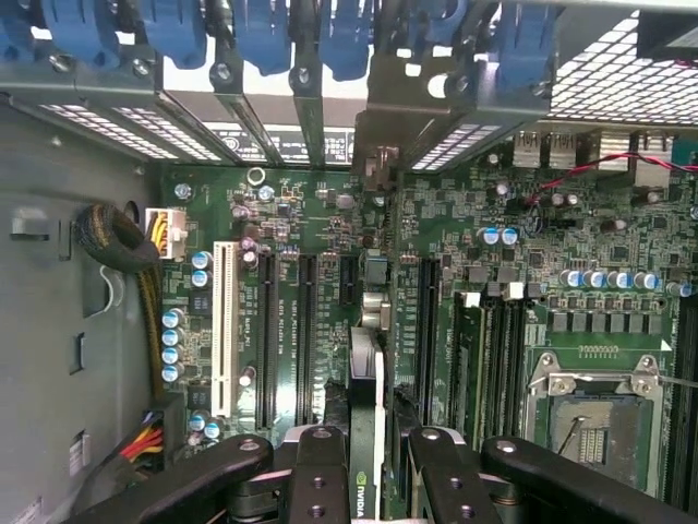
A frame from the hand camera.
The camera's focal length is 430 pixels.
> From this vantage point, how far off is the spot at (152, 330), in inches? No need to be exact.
8 inches
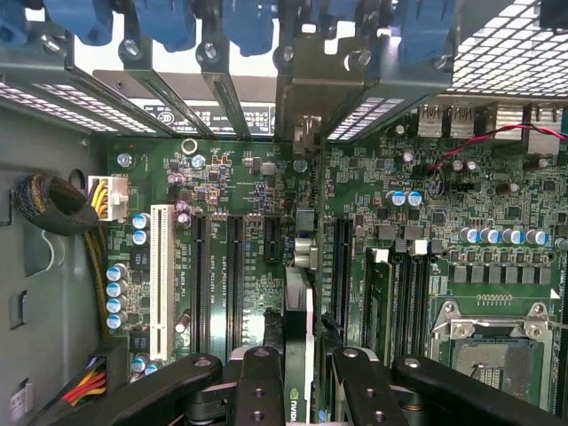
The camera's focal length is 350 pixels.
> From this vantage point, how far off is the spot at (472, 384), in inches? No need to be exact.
3 inches
